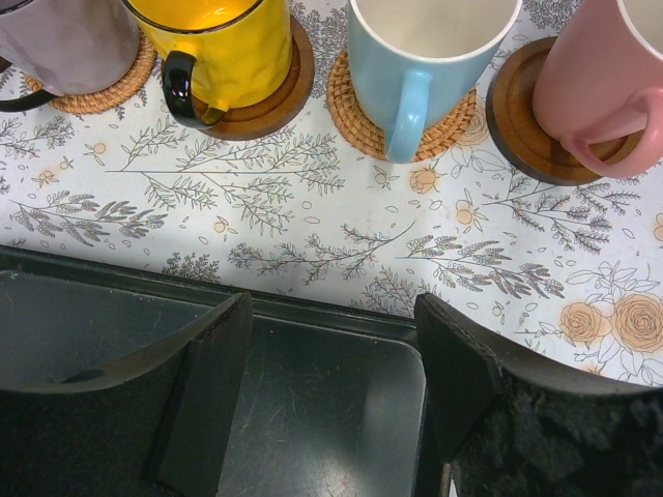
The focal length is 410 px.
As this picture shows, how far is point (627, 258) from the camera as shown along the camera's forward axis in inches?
10.84

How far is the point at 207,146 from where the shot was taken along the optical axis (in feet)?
0.95

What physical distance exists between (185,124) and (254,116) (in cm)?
6.5

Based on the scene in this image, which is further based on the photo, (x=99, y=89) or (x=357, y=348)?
(x=99, y=89)

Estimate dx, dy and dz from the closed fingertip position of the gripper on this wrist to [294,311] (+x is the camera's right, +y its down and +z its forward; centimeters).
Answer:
(-2.5, 1.9, 11.1)

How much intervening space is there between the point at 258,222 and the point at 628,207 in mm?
259

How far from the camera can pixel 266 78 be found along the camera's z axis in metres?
0.26

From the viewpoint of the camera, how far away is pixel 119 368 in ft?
0.27

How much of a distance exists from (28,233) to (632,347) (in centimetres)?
41.8

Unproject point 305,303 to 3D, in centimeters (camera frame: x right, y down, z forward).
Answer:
(-1.8, 3.1, 24.9)

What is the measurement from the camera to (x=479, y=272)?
274 millimetres

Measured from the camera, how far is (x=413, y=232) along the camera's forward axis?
0.915ft

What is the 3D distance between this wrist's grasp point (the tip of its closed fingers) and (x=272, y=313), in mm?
126

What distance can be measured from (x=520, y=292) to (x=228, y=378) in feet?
0.72

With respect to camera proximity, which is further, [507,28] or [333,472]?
[333,472]

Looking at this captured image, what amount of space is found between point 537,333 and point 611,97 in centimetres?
14.7

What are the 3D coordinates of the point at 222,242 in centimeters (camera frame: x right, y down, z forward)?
(-7.7, -0.7, 27.8)

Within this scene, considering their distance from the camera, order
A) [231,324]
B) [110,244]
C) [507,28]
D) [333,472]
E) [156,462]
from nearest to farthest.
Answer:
[156,462], [231,324], [507,28], [333,472], [110,244]

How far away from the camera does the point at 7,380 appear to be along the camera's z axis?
263mm

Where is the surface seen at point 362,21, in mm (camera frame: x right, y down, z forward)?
(12, -105, 182)

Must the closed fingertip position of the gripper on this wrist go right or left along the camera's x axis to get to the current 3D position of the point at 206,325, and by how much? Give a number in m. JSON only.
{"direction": "left", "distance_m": 0.034}

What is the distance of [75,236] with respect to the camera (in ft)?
0.92

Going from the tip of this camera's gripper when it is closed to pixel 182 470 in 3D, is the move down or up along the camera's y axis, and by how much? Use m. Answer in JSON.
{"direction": "down", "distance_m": 0.027}

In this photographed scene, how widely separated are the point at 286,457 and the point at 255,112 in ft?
0.76

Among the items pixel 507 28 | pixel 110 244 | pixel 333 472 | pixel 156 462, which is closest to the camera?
pixel 156 462

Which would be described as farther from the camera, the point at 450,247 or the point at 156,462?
the point at 450,247

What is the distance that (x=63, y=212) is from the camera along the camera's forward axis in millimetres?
282
